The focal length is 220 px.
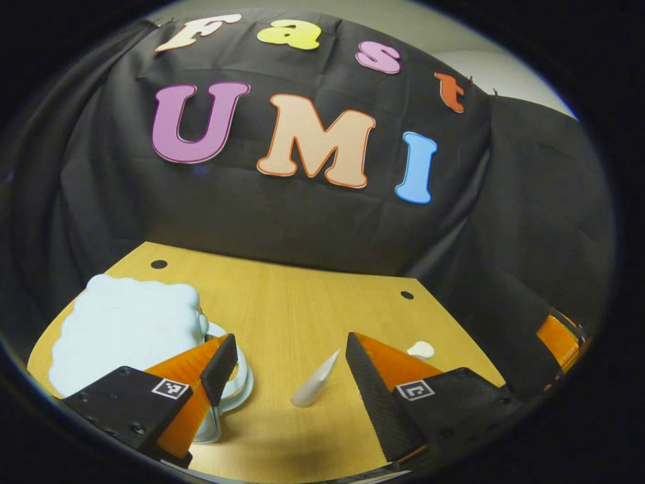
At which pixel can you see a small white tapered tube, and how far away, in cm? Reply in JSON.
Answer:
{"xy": [314, 389], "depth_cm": 23.4}

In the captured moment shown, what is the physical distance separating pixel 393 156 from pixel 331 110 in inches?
10.12

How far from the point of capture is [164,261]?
0.536m

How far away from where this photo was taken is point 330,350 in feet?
1.354

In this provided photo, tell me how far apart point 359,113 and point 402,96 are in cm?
20.7

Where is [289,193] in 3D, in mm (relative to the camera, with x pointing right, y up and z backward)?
(-93, 162, -606)

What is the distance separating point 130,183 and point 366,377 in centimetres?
80.0

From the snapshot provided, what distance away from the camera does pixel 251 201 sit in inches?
23.38

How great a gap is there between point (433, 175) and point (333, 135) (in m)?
0.397

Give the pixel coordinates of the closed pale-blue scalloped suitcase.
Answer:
(124,329)

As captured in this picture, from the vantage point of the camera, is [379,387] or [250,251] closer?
[379,387]

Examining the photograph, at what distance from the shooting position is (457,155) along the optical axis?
66.9 cm

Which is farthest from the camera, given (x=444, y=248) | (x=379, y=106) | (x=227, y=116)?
(x=444, y=248)

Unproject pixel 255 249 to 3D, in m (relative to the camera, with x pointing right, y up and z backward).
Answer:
(-0.218, -0.026, -0.674)

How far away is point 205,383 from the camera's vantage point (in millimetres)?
71

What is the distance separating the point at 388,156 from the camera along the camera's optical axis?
0.627 meters

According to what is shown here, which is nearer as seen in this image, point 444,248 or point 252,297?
point 252,297

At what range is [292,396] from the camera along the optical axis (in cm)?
26.4

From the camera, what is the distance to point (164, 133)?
424mm
